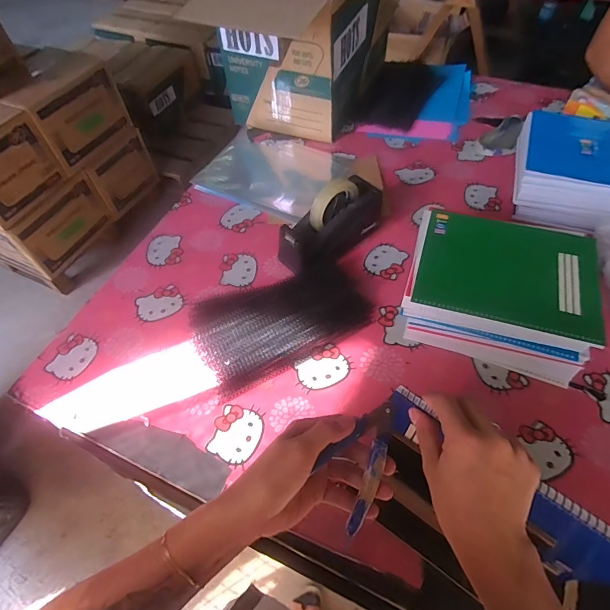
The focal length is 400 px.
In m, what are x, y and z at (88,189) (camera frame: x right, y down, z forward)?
(-1.002, -0.536, 1.830)

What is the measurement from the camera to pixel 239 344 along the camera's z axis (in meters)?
0.630

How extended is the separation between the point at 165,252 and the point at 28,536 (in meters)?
1.256

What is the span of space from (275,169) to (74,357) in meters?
0.650

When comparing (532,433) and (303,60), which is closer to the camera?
(532,433)

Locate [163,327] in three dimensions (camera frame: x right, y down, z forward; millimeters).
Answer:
(-246, 39, 688)

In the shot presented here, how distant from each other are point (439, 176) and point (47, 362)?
2.809 ft

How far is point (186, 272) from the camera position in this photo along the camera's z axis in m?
0.765

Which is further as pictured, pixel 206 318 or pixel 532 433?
pixel 206 318

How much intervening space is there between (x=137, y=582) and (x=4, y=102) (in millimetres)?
2012

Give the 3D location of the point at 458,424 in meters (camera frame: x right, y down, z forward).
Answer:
(0.122, 0.095, 0.314)

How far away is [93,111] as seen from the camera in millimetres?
1738

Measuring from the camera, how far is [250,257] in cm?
77.5

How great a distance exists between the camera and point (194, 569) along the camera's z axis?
32.1 centimetres

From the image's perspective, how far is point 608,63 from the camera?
916 millimetres

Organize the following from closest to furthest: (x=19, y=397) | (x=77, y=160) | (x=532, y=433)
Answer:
(x=532, y=433) < (x=19, y=397) < (x=77, y=160)

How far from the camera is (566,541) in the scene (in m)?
0.471

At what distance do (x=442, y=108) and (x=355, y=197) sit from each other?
0.513 metres

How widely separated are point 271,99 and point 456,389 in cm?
77.8

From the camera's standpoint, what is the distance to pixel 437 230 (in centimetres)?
64.6

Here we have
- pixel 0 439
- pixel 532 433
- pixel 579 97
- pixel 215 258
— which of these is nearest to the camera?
pixel 532 433

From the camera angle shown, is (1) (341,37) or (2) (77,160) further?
(2) (77,160)

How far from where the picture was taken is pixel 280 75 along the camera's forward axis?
89.4 centimetres
